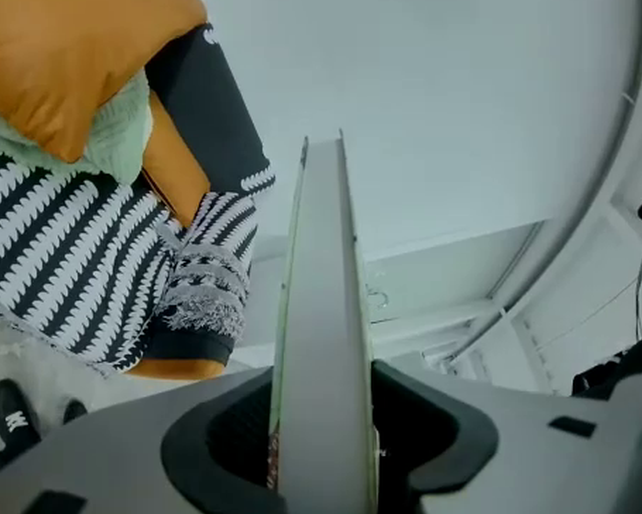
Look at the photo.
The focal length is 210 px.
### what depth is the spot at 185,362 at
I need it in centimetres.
37.4 centimetres.

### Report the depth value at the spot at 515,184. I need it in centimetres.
86.6 centimetres.

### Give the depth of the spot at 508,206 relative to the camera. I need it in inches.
38.7 inches.

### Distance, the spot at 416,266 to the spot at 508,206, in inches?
30.3 inches.

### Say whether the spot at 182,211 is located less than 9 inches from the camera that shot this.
Nope.

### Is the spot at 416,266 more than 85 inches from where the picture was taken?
Nope.

